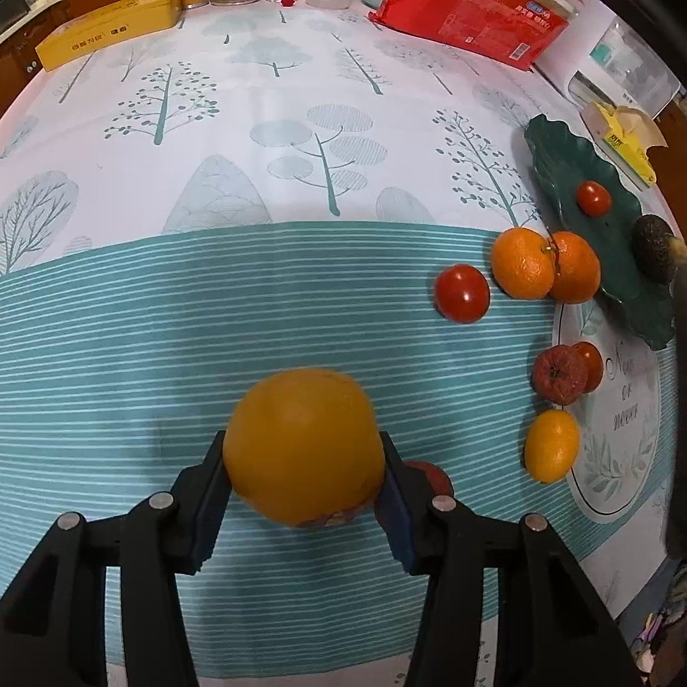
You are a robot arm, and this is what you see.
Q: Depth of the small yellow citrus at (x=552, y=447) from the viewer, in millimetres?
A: 114 millimetres from the camera.
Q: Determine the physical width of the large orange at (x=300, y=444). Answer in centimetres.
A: Maybe 4.8 centimetres.
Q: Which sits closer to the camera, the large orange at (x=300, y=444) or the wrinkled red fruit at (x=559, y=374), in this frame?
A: That's the large orange.
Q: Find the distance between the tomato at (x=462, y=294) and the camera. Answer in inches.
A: About 5.0 inches.
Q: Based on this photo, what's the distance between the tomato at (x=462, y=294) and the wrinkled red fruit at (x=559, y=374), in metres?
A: I'd say 0.069 metres.
